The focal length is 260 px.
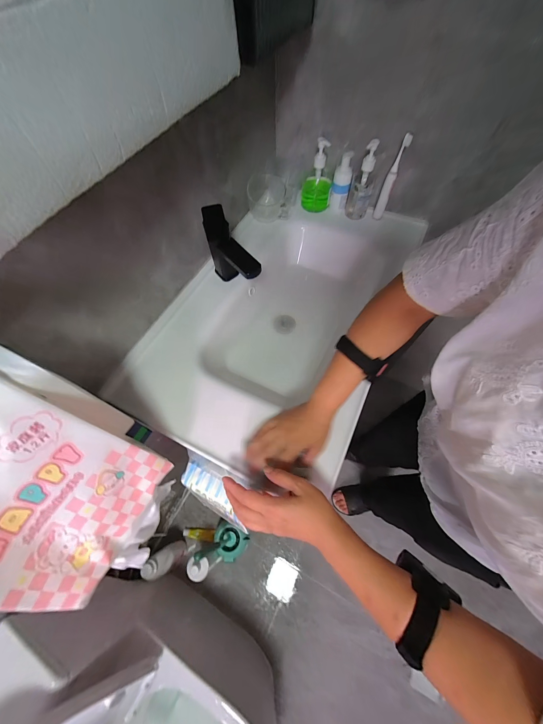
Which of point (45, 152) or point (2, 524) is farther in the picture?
point (2, 524)

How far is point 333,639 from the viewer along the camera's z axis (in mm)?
959

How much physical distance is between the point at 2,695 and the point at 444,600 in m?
0.78

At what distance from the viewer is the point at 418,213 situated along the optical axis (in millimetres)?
723

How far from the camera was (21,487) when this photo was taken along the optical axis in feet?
0.99

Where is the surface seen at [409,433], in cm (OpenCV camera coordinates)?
(33.8, 17.5, 64.7)

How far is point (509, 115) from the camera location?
52.9 cm

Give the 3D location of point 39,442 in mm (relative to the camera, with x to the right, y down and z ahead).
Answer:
(-267, 93, 304)

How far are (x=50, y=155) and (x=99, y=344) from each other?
0.32 meters

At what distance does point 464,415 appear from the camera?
27.1 centimetres

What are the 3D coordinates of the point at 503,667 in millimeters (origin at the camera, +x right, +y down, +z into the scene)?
(199, 262, 227)

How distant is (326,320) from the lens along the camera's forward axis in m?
0.75

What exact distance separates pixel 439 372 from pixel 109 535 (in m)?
0.48

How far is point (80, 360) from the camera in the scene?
0.46 metres

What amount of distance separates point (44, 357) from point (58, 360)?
0.02 metres

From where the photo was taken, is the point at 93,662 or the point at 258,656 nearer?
the point at 93,662

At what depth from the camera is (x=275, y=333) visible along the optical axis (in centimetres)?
72.3

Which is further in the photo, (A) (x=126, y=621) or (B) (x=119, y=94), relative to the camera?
(A) (x=126, y=621)

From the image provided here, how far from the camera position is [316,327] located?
0.74 meters

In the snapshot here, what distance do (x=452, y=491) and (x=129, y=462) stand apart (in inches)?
18.79

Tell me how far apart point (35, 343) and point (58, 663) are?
0.63 metres

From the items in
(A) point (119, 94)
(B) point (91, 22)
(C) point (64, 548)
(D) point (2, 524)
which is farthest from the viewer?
(C) point (64, 548)

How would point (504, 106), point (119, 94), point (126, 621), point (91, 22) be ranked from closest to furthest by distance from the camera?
1. point (91, 22)
2. point (119, 94)
3. point (504, 106)
4. point (126, 621)
